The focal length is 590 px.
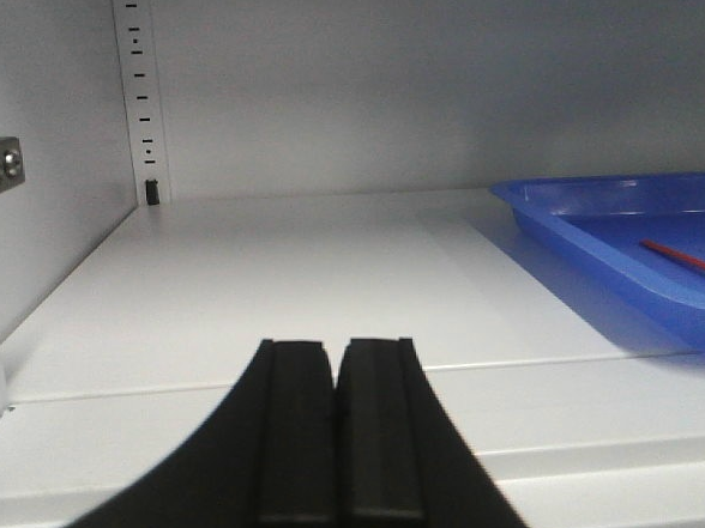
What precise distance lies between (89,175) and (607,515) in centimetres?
38.5

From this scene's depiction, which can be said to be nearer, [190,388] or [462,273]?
[190,388]

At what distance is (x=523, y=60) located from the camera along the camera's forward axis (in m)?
0.571

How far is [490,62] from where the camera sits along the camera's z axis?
1.862 ft

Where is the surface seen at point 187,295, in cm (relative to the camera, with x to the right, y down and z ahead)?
(-9.3, 1.8, 33.5)

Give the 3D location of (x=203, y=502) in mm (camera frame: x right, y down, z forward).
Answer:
(-17, 28, 70)

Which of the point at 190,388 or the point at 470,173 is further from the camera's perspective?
the point at 470,173

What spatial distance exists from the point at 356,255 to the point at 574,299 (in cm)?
14.1

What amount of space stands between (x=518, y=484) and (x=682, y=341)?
12.4 cm

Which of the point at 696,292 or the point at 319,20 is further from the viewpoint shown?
the point at 319,20

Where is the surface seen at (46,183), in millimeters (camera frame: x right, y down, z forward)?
(-181, -48, 346)

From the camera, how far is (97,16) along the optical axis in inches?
18.14

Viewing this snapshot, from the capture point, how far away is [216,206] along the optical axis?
0.539 m

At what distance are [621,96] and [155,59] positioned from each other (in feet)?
1.492

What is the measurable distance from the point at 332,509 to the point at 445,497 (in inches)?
0.55

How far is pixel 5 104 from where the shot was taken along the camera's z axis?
0.976 ft

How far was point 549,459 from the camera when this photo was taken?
20.1 cm

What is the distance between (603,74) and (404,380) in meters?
0.579

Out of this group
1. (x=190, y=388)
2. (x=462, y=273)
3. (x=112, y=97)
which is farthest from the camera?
(x=112, y=97)

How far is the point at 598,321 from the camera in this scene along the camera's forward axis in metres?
0.294

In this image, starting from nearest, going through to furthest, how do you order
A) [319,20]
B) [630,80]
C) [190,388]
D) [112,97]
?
1. [190,388]
2. [112,97]
3. [319,20]
4. [630,80]

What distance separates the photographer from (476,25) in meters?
0.554

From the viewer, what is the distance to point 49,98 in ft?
1.178
